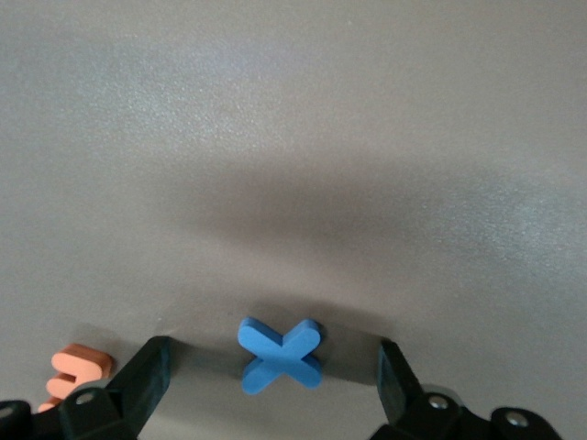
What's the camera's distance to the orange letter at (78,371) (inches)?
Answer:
It's 5.5 in away.
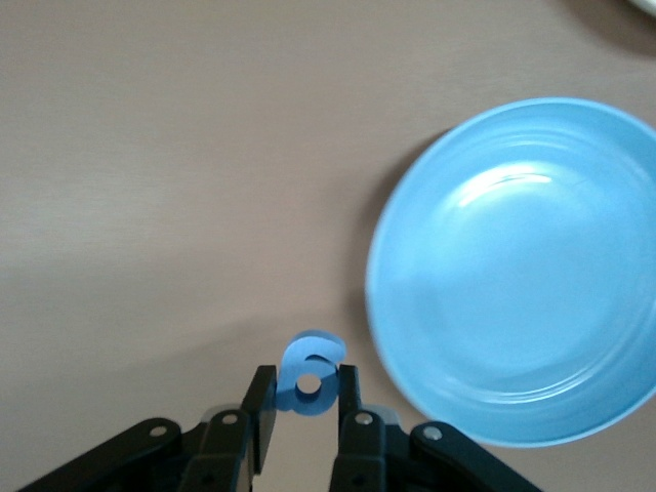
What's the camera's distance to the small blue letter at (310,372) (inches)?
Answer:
It's 5.8 in away.
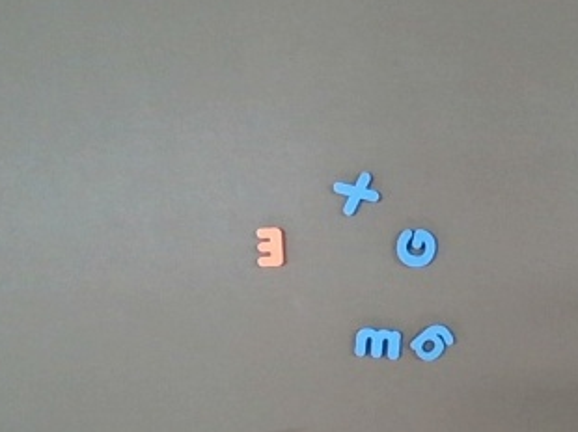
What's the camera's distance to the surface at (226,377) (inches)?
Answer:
It's 24.5 in away.
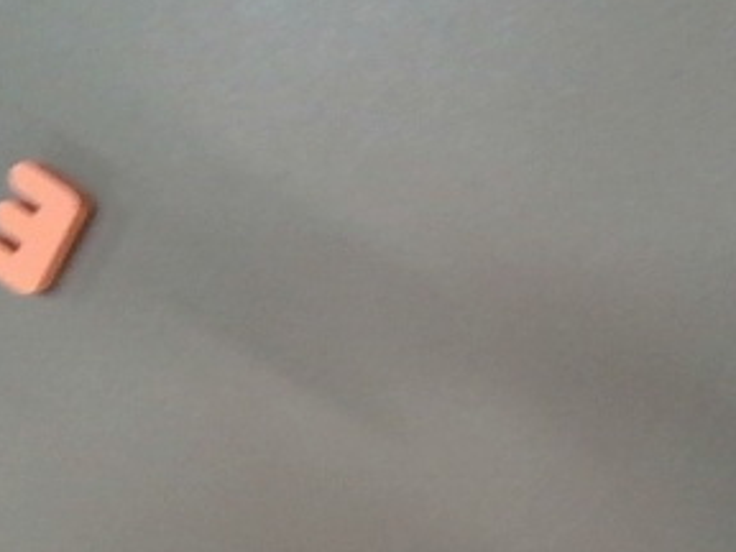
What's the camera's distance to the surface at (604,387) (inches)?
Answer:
It's 10.0 in away.
